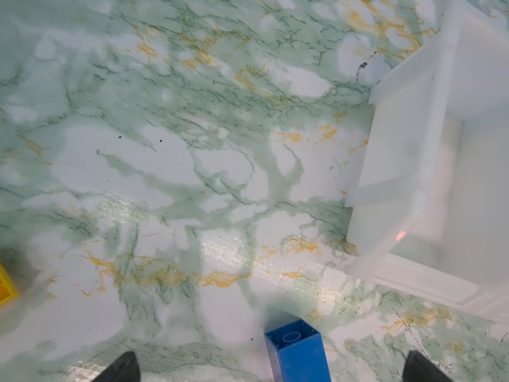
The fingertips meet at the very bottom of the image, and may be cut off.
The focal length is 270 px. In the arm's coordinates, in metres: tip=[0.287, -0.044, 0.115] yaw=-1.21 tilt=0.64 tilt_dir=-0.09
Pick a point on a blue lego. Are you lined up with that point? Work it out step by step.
Blue lego: pixel (294, 342)
Spot straight below the gripper: (221, 300)
Gap right in the image ≈ 0.046 m
Gap up in the image ≈ -0.024 m
Image right, in the arm's axes = (cos(yaw), sin(yaw)) = (cos(-1.21), sin(-1.21)) = (0.353, -0.936)
Image up, in the arm's axes = (-sin(yaw), cos(yaw)) = (0.936, 0.353)
Move = gap right * image right + gap up * image up = 0.046 * (0.353, -0.936) + (-0.024) * (0.936, 0.353) = (-0.006, -0.052) m
Target = tip + move = (0.287, -0.044) + (-0.006, -0.052) = (0.281, -0.096) m
Distance to move = sqrt((-0.006)^2 + (-0.052)^2) = 0.052 m
Lined up (within 0.02 m)? 0.052 >= 0.02, so no
